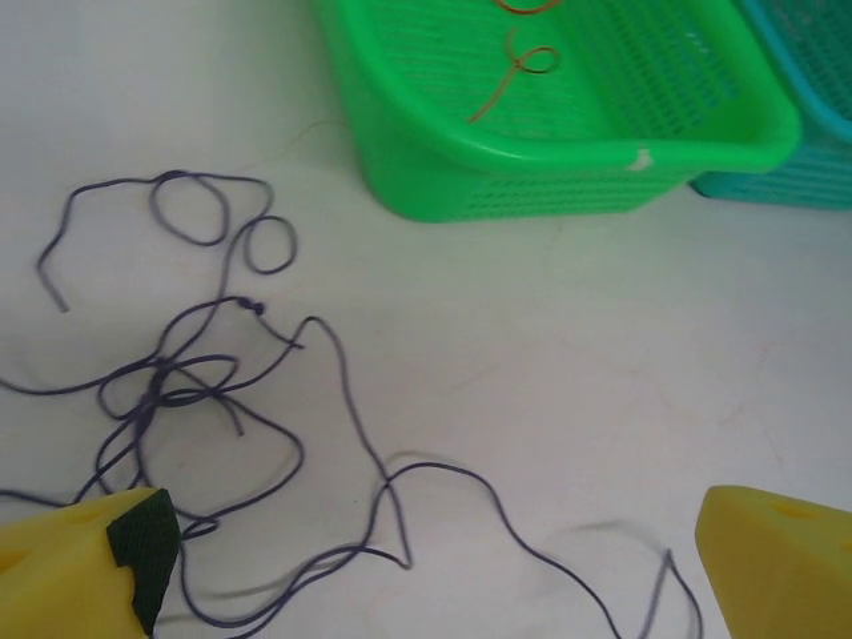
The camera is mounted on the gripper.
Input: Relative to where the hand is now, is the basket at [663, 93] left or right?
A) left B) right
Output: B
Input: Along the approach axis only, how far from the fingertips to the knot at [246, 302]?
A) 0.052 m B) 0.141 m C) 0.234 m D) 0.085 m
Output: B
Input: how far is the basket at [663, 93] in front of gripper along the direction its pointing
A) 0.166 m B) 0.307 m
Output: B
